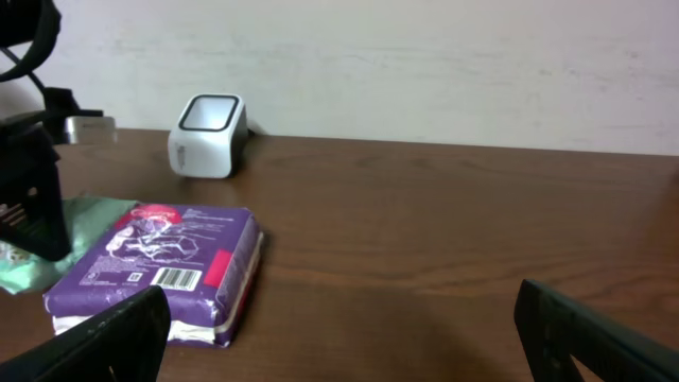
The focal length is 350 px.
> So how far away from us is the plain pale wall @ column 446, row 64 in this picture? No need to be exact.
0.51 meters.
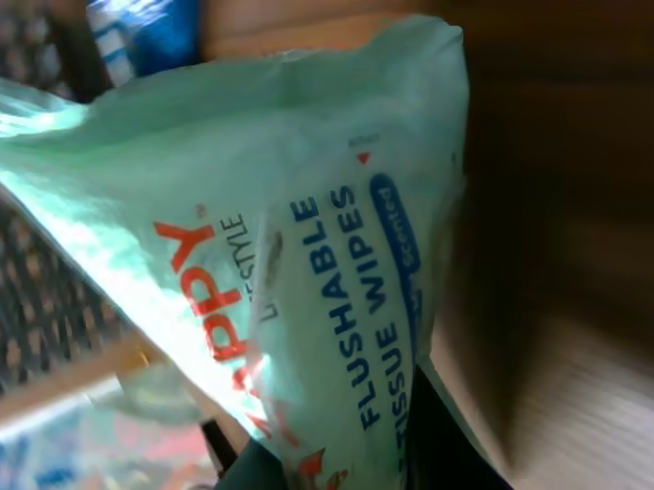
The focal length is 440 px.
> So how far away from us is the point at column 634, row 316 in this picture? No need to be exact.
0.07 meters.
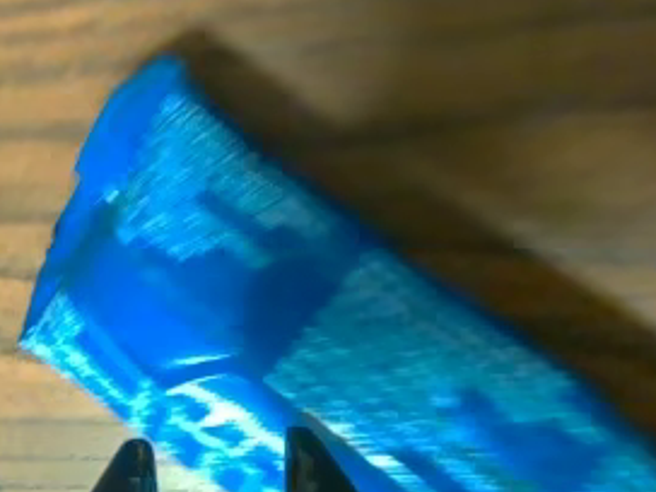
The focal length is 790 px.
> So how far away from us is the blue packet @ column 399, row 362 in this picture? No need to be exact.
0.12 meters.
